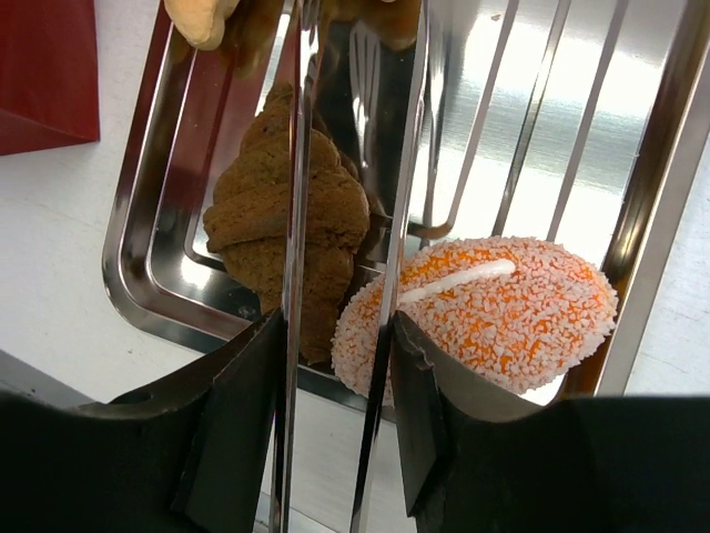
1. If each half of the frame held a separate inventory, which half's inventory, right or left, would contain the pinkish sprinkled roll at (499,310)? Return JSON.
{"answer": "right"}
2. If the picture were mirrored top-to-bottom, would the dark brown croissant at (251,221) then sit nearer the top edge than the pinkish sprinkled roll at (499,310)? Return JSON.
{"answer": "no"}
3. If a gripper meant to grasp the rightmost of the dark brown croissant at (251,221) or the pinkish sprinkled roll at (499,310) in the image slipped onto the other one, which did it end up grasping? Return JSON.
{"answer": "the dark brown croissant"}
